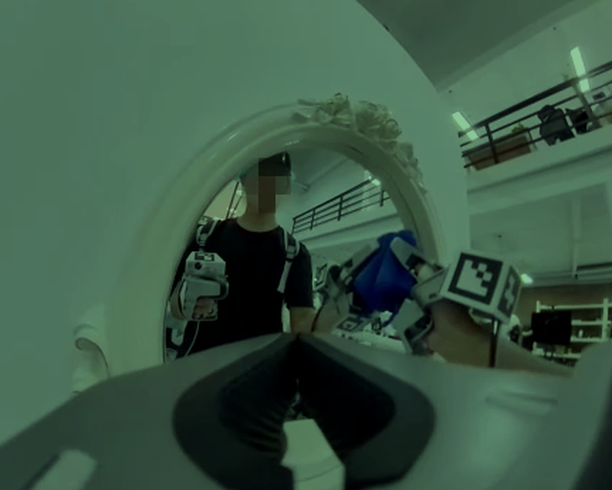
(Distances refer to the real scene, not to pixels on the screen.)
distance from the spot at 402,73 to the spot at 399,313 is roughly 71.0 cm
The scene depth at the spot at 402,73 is 53.6 cm.
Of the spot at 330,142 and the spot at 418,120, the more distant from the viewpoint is the spot at 418,120.
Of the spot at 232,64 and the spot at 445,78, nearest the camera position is the spot at 232,64.
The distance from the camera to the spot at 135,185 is 18.5 cm.
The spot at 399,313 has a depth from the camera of 29.4 cm.
